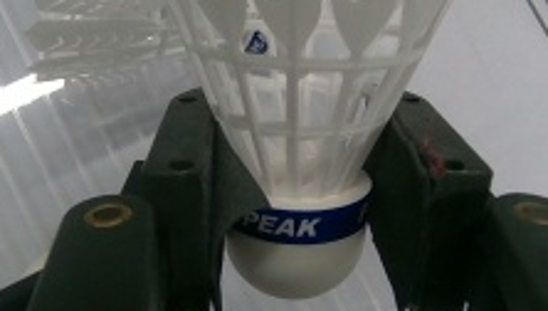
<question>From this vantage point, how far off is the white shuttlecock at x=312, y=18? I need it in millimeters.</question>
<answer>About 69 mm from the camera.</answer>
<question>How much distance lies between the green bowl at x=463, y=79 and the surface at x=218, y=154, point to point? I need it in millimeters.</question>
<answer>I can't spot any green bowl.</answer>
